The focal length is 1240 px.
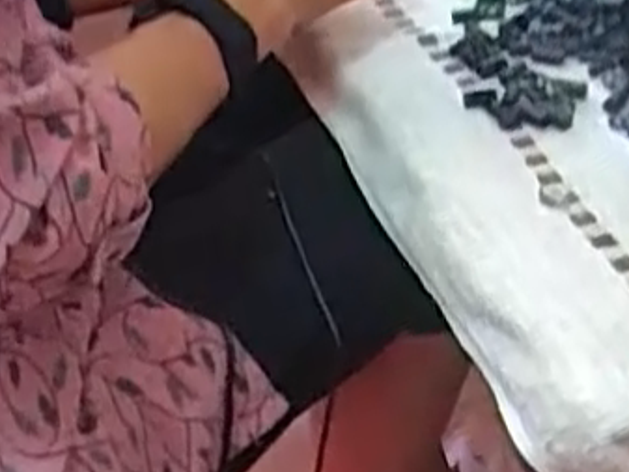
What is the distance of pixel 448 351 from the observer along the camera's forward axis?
2.551 feet

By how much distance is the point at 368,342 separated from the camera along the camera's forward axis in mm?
745

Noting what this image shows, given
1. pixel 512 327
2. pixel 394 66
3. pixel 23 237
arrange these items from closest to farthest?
pixel 23 237
pixel 512 327
pixel 394 66

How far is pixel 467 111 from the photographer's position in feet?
2.138

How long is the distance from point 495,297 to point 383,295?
19.0cm

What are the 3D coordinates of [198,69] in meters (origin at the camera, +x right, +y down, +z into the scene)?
(-0.052, -0.075, 0.556)

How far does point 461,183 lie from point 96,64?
0.188 m

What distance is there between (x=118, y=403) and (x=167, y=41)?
0.174m

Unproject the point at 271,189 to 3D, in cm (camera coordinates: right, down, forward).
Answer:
(-2.3, -2.5, 65.1)

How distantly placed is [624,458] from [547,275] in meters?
0.093

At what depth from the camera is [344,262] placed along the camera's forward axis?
0.696 metres

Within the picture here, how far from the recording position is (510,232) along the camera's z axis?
0.573 meters

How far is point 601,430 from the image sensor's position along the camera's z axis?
1.576 ft

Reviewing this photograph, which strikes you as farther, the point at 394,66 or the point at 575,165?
the point at 394,66

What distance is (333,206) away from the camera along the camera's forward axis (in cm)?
66.2

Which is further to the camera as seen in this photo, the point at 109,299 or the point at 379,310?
the point at 379,310

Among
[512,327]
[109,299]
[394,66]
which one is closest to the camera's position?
[512,327]

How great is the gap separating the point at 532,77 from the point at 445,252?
14.9 cm

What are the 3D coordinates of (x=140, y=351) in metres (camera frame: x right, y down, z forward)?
(-0.085, 0.057, 0.605)

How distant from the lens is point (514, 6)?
2.408 feet

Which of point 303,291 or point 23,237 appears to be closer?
point 23,237

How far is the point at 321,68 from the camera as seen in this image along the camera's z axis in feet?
2.322

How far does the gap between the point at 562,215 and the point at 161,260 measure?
205mm
